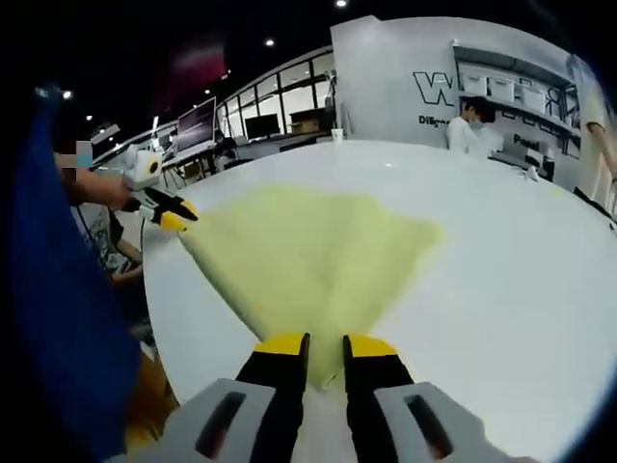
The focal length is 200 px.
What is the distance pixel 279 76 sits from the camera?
3.510 meters

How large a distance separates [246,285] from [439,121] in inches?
111.37

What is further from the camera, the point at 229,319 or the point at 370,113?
the point at 370,113

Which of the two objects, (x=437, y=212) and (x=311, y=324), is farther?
(x=437, y=212)

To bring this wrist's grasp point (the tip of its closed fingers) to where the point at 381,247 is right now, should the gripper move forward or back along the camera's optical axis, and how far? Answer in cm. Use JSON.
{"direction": "forward", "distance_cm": 7.0}

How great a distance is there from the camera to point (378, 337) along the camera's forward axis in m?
0.119

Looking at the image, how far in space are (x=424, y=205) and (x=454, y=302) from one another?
0.182m

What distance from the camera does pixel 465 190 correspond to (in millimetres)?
320

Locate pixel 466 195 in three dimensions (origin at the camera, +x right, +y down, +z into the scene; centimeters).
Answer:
(26.9, -8.7, 30.0)

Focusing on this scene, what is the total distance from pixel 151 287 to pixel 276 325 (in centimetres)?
18.0

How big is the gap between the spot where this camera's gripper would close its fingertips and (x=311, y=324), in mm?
17

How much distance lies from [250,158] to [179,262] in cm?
283.5

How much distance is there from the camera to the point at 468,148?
96.3cm

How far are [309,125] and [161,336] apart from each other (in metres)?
2.805

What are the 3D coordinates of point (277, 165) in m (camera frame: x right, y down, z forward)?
(-0.148, -0.263, 0.655)

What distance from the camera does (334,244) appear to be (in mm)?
207

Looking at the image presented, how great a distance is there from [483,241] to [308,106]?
14.584 feet

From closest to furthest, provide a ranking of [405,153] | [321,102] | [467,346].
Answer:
1. [467,346]
2. [405,153]
3. [321,102]

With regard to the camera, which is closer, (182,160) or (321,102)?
(182,160)

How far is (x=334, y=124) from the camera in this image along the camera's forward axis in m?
2.461

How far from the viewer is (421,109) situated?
6.533 feet

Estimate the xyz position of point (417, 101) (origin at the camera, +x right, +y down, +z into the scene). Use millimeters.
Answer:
(1262, -1817, 1957)

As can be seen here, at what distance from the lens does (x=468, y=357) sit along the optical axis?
0.091 m

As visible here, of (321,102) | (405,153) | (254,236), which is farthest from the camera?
(321,102)

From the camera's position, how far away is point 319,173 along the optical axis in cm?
47.8

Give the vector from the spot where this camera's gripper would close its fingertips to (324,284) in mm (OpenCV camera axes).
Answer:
(-8, -22, 34)

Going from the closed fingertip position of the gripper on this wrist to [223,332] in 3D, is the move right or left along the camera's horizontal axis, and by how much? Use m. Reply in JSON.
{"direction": "left", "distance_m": 0.086}
